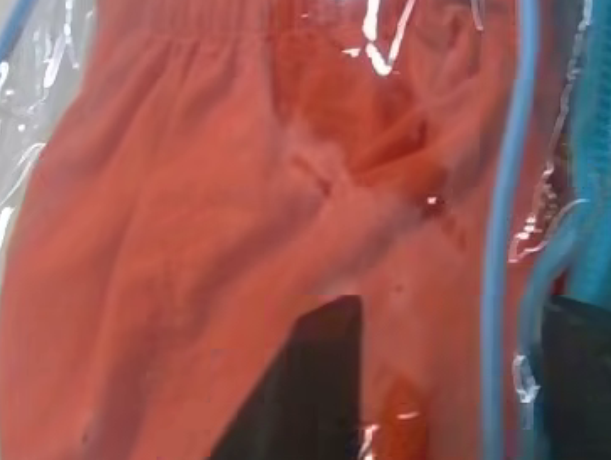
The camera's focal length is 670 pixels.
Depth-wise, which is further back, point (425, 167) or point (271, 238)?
point (271, 238)

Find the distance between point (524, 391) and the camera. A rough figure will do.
93 mm

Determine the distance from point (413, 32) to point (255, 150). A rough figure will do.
47 mm

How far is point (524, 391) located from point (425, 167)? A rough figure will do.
54 mm

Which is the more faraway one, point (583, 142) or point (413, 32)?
point (413, 32)

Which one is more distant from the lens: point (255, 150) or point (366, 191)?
point (255, 150)

